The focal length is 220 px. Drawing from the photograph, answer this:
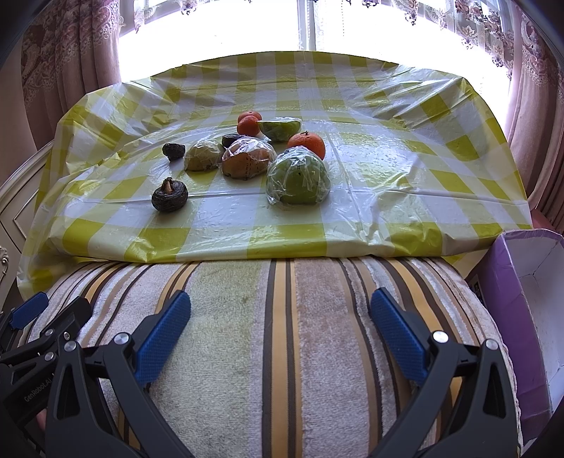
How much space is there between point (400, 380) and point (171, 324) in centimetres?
11.6

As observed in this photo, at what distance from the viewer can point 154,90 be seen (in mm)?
470

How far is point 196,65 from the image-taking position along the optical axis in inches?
19.53

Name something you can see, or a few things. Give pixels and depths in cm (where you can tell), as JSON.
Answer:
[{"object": "green wedge", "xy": [279, 129], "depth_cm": 27.6}, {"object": "plastic-wrapped green fruit", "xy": [298, 180], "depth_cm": 18.3}, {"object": "yellow-checked tablecloth", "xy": [219, 233], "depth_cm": 17.5}, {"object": "wrapped brownish fruit", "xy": [247, 161], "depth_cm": 22.3}, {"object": "purple cardboard box", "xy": [529, 317]}, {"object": "striped cushion", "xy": [282, 335], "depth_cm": 10.3}]

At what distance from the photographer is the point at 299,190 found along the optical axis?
184mm

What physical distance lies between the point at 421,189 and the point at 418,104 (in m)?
0.303

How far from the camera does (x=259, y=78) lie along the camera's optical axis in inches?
20.27

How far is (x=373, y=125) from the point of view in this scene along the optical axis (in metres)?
0.371

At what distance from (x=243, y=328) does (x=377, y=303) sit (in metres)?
0.074

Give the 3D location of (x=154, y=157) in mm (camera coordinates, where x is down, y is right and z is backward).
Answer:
(-129, -216, -313)

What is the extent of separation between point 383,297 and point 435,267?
8.5 cm

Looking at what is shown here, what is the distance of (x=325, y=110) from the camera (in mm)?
444

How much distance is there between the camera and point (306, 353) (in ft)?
0.312

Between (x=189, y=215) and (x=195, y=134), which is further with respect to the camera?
(x=195, y=134)

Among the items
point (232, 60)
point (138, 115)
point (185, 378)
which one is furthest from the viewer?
point (232, 60)

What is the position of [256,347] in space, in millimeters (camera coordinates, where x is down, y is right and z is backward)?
(58, -13, -99)

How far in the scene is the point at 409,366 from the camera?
0.210ft

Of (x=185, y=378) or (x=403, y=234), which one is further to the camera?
(x=403, y=234)
